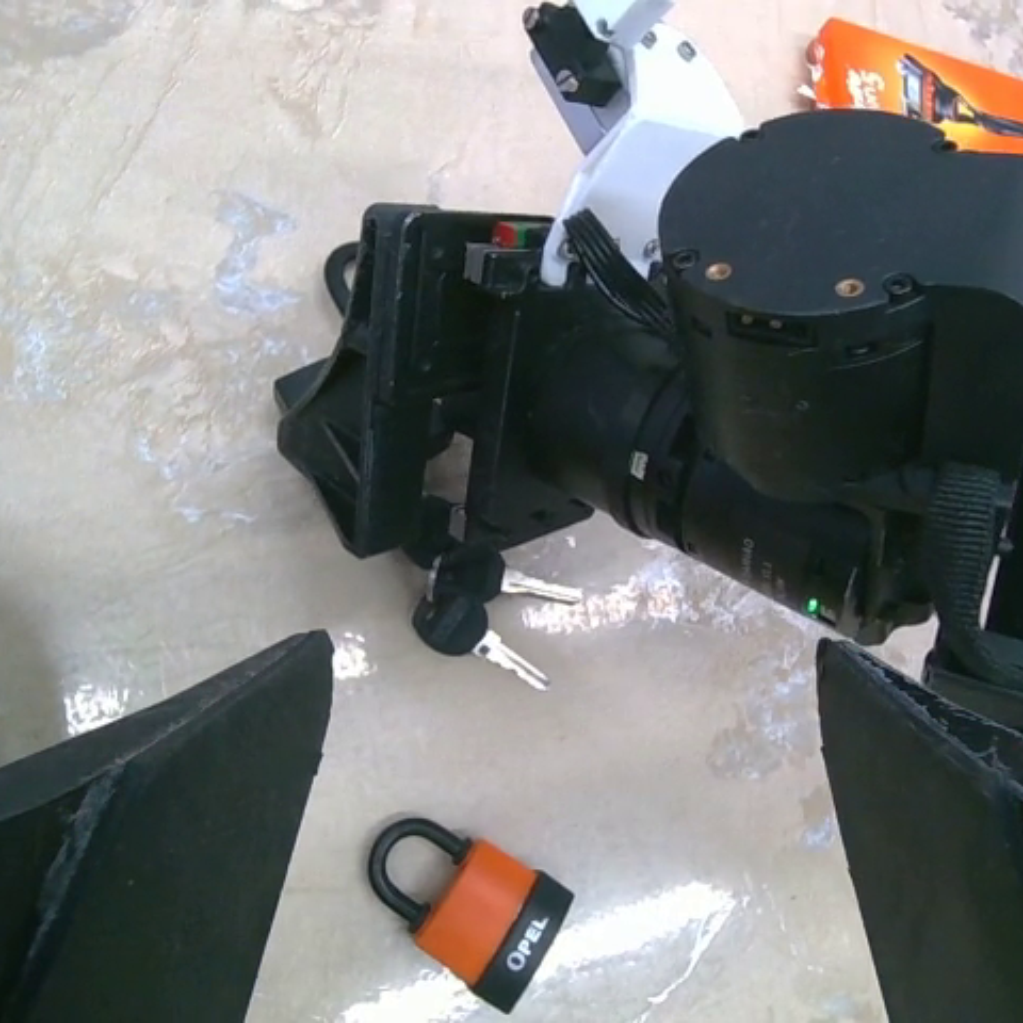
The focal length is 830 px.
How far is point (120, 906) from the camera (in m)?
0.083
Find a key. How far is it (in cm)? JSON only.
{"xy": [455, 627], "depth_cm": 32.8}
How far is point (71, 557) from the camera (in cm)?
29.0
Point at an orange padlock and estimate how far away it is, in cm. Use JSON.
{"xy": [491, 928], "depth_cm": 28.8}
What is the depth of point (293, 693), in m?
0.128
